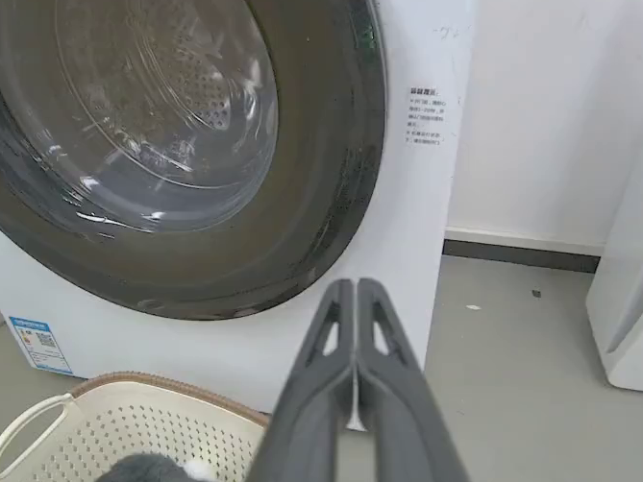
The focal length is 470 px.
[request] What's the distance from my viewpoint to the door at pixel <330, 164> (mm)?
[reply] about 399 millimetres
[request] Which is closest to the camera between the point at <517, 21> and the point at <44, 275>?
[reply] the point at <44, 275>
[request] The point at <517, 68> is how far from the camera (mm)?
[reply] about 806 millimetres
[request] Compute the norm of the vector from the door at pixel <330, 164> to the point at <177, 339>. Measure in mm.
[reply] about 360 millimetres
